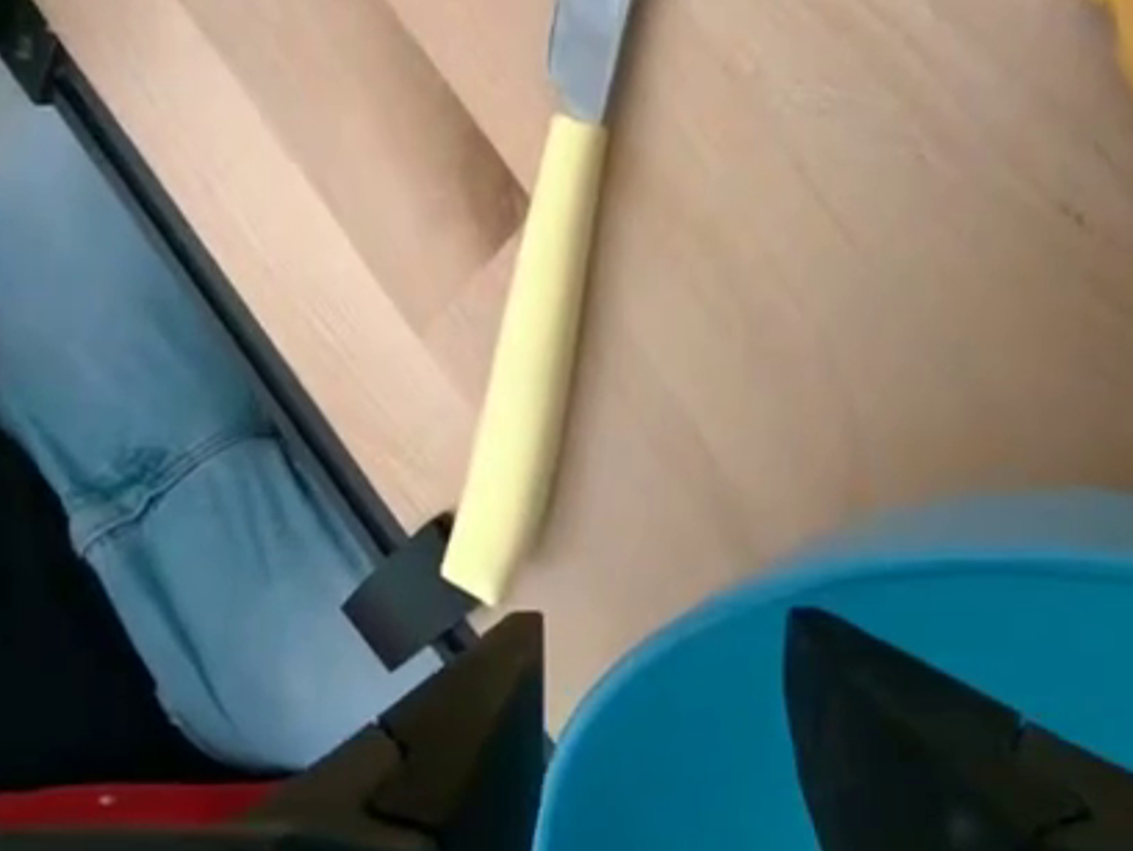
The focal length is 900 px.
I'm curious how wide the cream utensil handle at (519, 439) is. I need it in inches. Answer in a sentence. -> A gripper closing on the cream utensil handle at (519, 439) needs an opening of about 0.7 inches.
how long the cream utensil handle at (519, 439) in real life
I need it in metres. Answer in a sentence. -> The longest measurement of the cream utensil handle at (519, 439) is around 0.112 metres.
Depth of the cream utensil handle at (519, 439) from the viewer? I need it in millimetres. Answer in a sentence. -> In camera coordinates, the cream utensil handle at (519, 439) has a depth of 201 millimetres.
